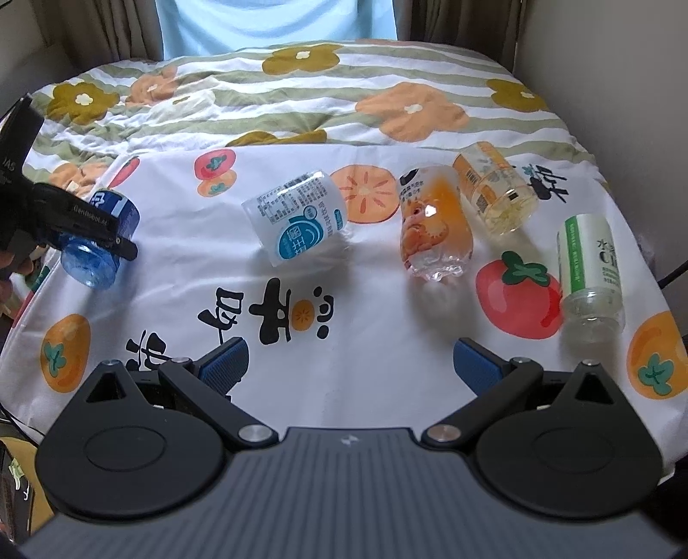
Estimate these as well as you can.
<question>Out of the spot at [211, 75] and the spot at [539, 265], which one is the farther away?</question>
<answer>The spot at [211, 75].</answer>
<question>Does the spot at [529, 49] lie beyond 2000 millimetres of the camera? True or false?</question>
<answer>False.</answer>
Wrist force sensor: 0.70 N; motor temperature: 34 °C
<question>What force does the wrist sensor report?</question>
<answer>The wrist sensor reports a force of 0.70 N.</answer>
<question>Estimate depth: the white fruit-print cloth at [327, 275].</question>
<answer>277 millimetres.</answer>
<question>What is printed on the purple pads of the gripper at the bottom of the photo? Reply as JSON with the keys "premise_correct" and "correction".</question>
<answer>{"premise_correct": false, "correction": "The gripper's pads are blue, not purple, and no print can be seen on them."}</answer>
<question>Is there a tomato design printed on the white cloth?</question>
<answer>Yes, the cloth has a tomato design printed on it.</answer>
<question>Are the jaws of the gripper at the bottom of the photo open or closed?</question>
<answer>The gripper is open.</answer>
